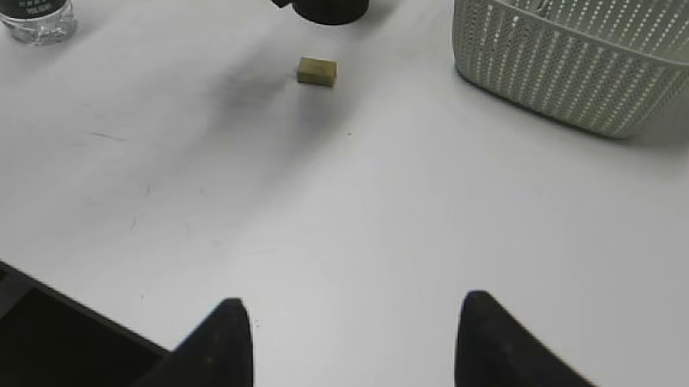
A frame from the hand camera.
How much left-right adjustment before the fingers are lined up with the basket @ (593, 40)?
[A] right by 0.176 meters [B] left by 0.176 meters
[A]
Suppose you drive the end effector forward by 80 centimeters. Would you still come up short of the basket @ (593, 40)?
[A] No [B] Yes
[A]
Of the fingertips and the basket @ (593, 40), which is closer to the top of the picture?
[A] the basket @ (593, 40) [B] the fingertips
[A]
